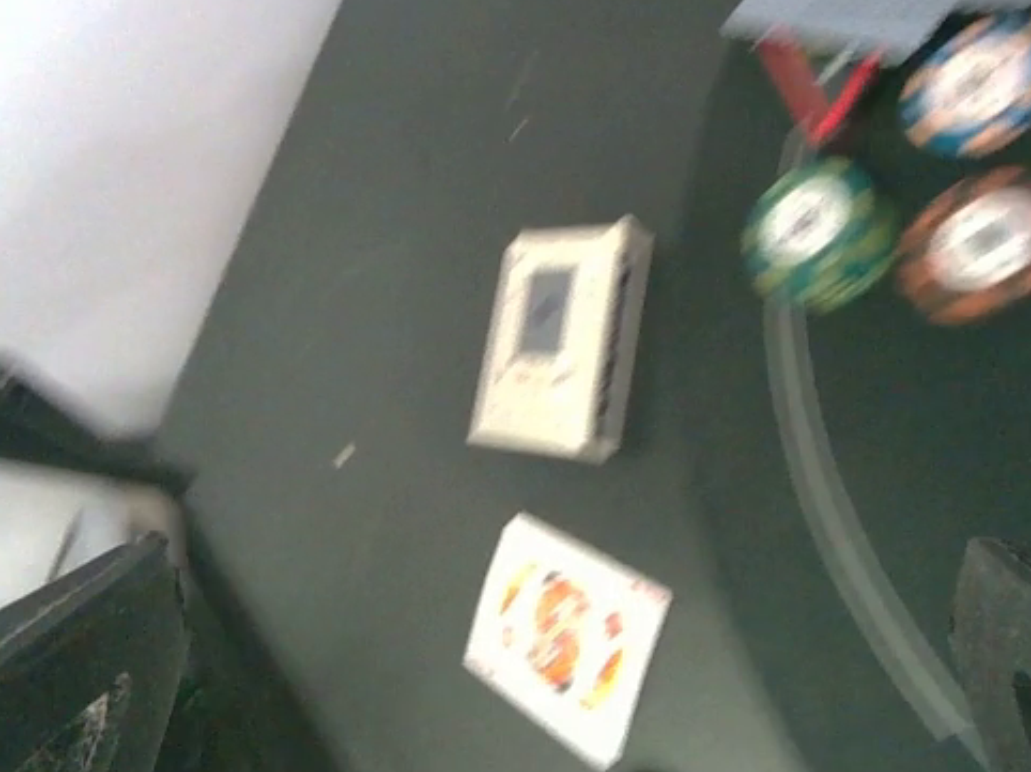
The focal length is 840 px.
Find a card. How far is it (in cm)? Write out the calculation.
Position in the image: (570, 621)
Endpoints: (534, 720), (594, 550)
Size in pixels = √((594 - 534)² + (720 - 550)²) = 180 px
Physical size ≈ 6.9 cm
Depth = focal length × physical size / size in pixels = 840 × 6.9 / 180 = 32.2 cm
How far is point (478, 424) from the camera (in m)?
0.36
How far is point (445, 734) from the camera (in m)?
0.35
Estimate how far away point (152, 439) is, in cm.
66.1
